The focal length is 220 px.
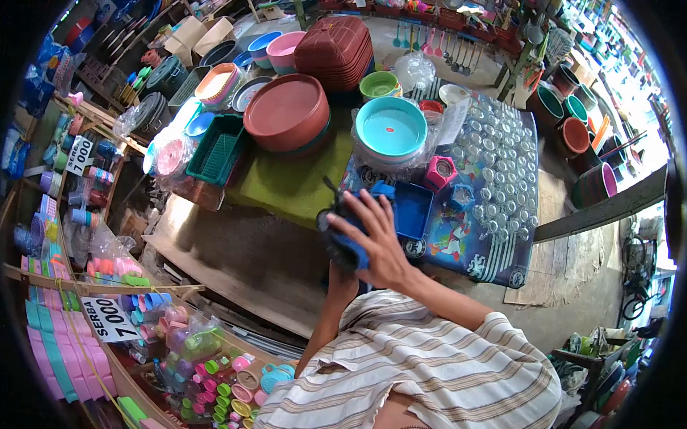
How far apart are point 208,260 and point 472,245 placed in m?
1.949

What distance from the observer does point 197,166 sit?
1.057 m

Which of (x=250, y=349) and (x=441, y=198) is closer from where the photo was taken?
(x=250, y=349)

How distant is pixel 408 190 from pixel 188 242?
192.5 centimetres

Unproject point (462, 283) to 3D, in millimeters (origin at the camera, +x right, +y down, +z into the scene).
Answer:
(747, 440, 1217)

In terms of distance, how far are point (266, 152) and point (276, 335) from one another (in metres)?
1.108

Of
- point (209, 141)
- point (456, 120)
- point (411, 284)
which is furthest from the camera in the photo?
point (209, 141)

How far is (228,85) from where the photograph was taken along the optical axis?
43.78 inches

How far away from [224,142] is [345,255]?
1.154 m

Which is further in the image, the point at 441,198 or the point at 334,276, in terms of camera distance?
the point at 441,198

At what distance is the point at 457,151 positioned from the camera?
2.992 feet

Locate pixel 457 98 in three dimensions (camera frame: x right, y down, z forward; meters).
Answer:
(0.704, -0.705, 1.108)

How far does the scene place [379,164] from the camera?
900 mm

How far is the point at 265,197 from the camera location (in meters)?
1.072

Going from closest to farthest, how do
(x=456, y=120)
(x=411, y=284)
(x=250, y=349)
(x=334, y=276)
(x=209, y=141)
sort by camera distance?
(x=411, y=284) < (x=334, y=276) < (x=250, y=349) < (x=456, y=120) < (x=209, y=141)

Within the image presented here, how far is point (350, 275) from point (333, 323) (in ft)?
0.370

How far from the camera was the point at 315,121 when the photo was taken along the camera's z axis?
0.904 m

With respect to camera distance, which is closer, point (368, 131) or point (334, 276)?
point (334, 276)

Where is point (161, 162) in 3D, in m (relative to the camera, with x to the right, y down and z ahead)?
(-1.106, -0.310, 0.991)

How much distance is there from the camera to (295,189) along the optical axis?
104.7 centimetres

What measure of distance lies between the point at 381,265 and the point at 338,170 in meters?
0.767

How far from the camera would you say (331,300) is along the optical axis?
0.411 meters

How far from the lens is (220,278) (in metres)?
1.526
